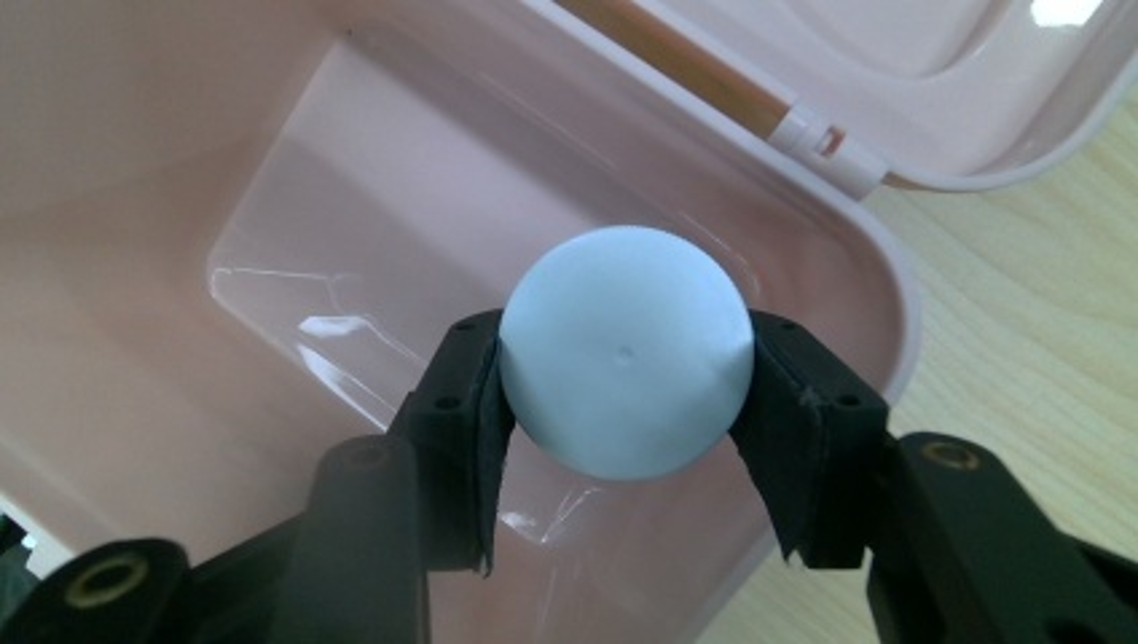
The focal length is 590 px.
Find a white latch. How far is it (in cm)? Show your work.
Pixel: (809, 138)
Edges: (783, 121), (878, 183)
Apparent size = sqrt((878 - 783)**2 + (183 - 121)**2) = 113 px
Physical size ~ 1.9 cm
Distance from the camera = focal length * physical size / apparent size = 590 * 1.9 / 113 = 9.9 cm
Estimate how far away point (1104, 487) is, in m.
0.22
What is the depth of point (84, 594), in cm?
5.1
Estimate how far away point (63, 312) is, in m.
0.19
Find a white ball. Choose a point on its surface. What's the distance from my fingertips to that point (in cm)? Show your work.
Where the fingertips would meet: pixel (614, 354), depth ~ 11.2 cm
White ball: pixel (626, 331), depth ~ 9.0 cm
Ahead = object depth - fingertip depth = 9.0 - 11.2 = -2.2 cm
Right of the fingertips ~ 0.0 cm
Down from the fingertips ~ -0.5 cm
Total distance = sqrt(ahead**2 + right**2 + down**2) = sqrt((-2.2)**2 + 0.0**2 + (-0.5)**2) = 2.3 cm
